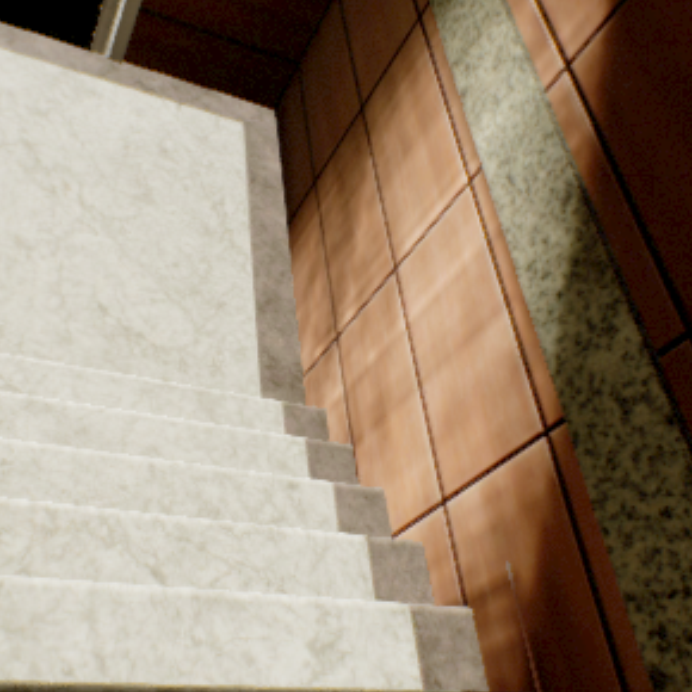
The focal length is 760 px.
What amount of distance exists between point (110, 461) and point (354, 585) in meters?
0.86

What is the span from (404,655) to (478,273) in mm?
1233

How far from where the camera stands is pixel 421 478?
8.82 ft

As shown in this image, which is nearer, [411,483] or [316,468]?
[411,483]

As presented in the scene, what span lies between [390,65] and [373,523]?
2040 mm

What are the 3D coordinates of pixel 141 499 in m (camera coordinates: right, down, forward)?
(-0.66, 0.49, 2.37)

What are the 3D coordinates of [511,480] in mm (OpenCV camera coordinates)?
(471, 397, 2291)

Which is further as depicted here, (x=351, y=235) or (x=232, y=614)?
(x=351, y=235)

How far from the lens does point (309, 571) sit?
2.33m

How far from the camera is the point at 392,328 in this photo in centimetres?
305

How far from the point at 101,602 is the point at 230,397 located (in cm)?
146

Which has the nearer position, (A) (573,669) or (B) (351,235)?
(A) (573,669)

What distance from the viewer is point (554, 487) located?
7.02 feet

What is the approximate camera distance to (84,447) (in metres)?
2.56

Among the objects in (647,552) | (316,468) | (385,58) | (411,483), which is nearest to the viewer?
(647,552)

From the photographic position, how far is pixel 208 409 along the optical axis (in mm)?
3115

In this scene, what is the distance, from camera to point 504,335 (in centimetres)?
244

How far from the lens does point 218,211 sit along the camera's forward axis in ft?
13.3

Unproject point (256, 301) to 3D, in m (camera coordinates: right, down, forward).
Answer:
(-0.47, -0.22, 3.83)

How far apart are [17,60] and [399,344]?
8.80 feet

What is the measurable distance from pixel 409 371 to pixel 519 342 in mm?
590

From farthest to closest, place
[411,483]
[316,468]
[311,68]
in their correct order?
1. [311,68]
2. [316,468]
3. [411,483]

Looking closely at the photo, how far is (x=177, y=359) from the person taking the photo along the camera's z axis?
3.39 m
